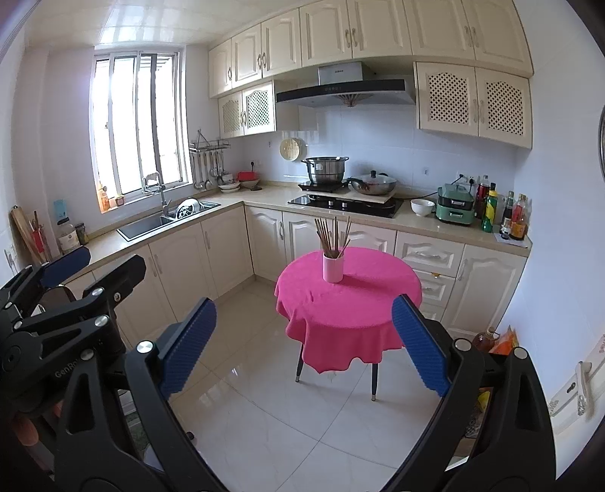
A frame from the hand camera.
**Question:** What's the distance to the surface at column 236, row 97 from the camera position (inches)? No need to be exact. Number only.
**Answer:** 72

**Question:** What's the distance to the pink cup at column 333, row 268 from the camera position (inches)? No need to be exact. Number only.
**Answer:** 34

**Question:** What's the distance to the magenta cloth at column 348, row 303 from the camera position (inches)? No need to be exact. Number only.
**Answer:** 30

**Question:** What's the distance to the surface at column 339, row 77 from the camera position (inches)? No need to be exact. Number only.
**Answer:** 49

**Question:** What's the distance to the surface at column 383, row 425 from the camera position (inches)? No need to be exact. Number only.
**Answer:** 32

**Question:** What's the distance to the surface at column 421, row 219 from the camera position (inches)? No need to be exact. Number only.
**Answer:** 50

